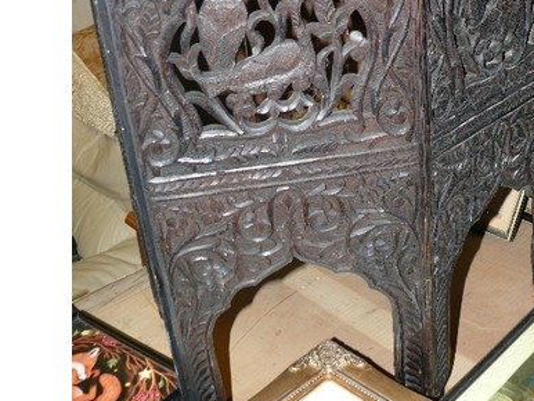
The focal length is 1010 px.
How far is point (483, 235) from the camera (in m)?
1.39
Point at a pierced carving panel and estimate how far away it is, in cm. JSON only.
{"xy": [262, 13], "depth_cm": 88.7}
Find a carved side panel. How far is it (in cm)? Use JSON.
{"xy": [495, 47], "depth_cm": 101.4}
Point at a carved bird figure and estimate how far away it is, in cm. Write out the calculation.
Pixel: (256, 65)
Edges: (197, 20), (307, 86)
Span in pixels = √((307 − 197)² + (86 − 20)²) = 128 px
Actual span ≈ 11.6 cm
Depth = focal length × actual span ÷ span in pixels = 1010 × 11.6 ÷ 128 = 91.5 cm
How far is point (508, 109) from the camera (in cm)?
105.2
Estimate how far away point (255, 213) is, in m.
0.95
